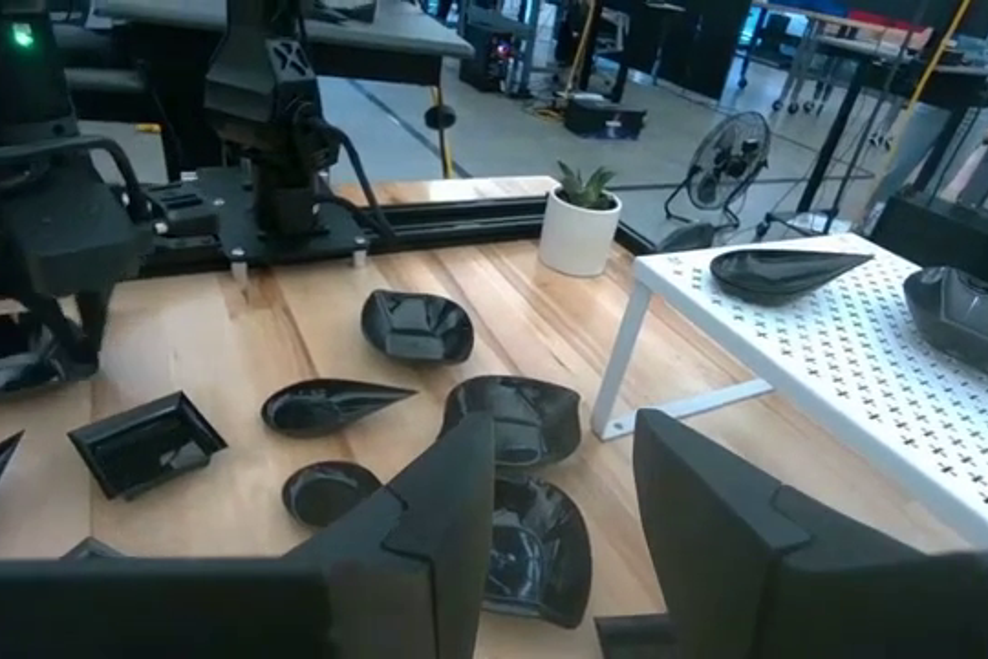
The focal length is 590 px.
Operator: What direction, left or right, puts the gripper in line with the white perforated stand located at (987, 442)?
Robot: right
Operator: Which one, up or down in the camera frame, makes the tool point straight at the white perforated stand?
Robot: down
